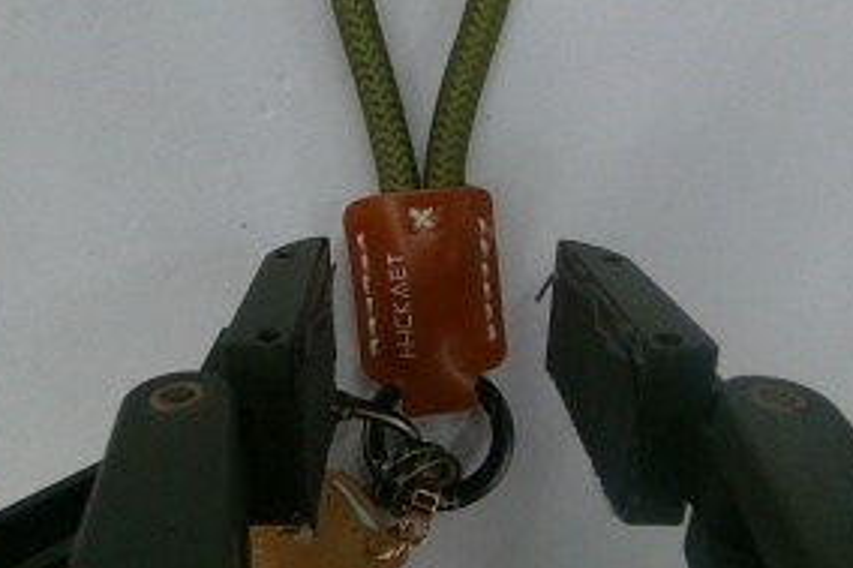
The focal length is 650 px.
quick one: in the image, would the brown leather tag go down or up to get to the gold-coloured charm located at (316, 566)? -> down
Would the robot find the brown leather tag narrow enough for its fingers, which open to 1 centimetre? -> No.
